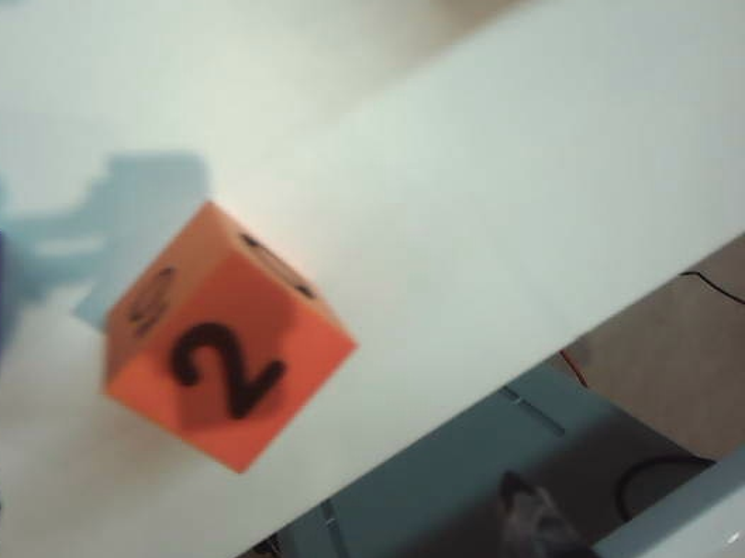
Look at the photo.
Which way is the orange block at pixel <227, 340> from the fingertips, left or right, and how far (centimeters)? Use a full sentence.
To line the gripper up with the orange block at pixel <227, 340>, it needs to move 1.3 cm to the left.
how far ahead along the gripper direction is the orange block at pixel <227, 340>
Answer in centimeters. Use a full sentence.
Along where the gripper points, the separation between its tips and the orange block at pixel <227, 340> is 7.3 cm.
